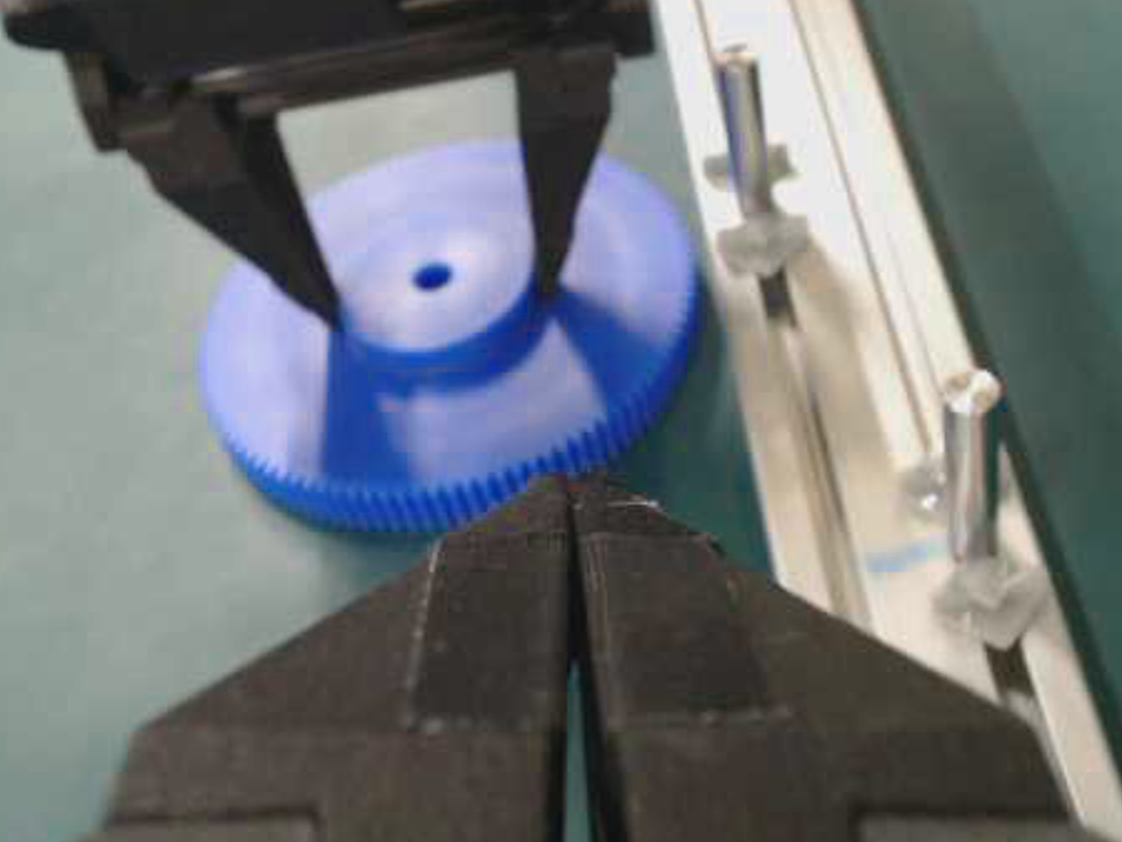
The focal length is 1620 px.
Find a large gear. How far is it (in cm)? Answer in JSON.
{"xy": [458, 383], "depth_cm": 44.0}
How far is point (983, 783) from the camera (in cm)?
8.7
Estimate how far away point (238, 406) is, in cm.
45.4
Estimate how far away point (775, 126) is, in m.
0.473
